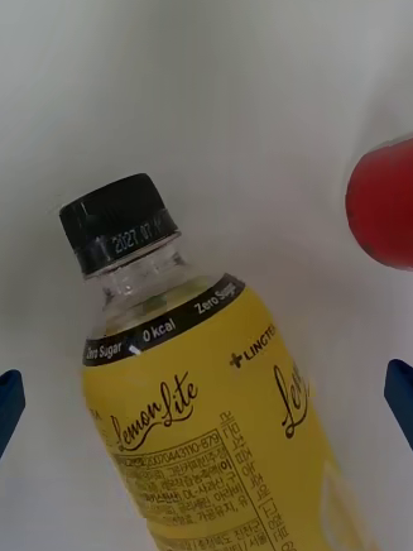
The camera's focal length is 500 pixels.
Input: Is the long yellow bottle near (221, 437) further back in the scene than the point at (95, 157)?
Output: No
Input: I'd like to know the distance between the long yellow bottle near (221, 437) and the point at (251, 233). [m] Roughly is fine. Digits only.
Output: 0.09
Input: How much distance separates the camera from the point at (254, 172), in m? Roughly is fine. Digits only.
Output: 0.19
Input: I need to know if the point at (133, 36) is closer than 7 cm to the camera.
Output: No
